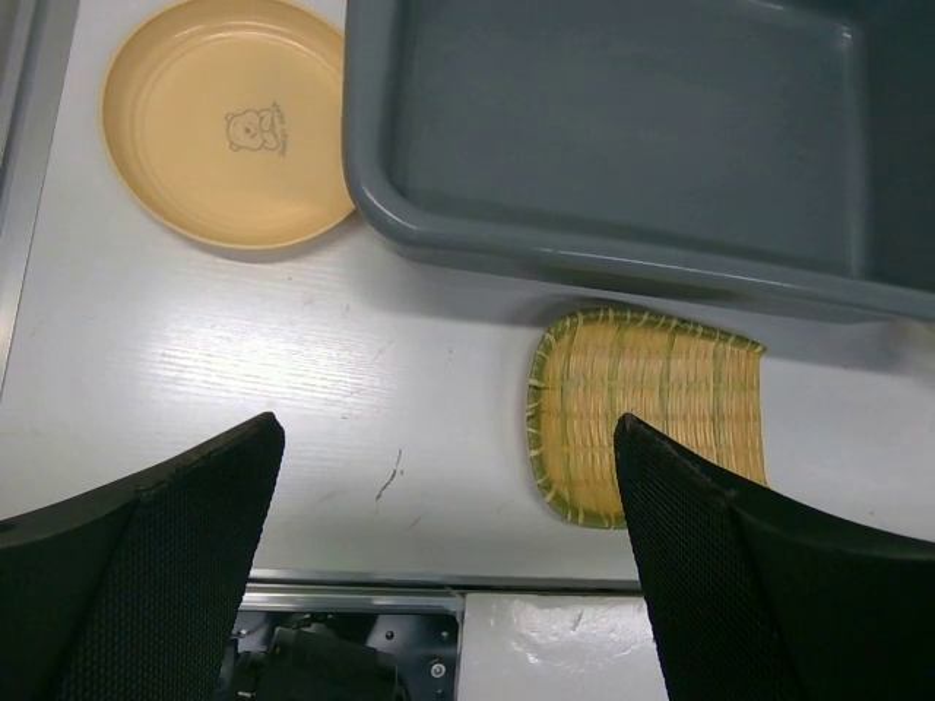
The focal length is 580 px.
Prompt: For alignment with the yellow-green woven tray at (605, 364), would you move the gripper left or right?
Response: Right, no doubt.

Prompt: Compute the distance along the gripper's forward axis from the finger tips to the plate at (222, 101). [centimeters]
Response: I'd say 33.5 cm.

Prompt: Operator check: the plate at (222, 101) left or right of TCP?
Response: The answer is left.

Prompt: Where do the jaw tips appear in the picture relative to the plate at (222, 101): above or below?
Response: The jaw tips appear below the plate at (222, 101) in the picture.

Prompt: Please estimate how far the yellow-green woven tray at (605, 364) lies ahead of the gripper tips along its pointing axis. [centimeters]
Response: Looks like 20.4 cm.

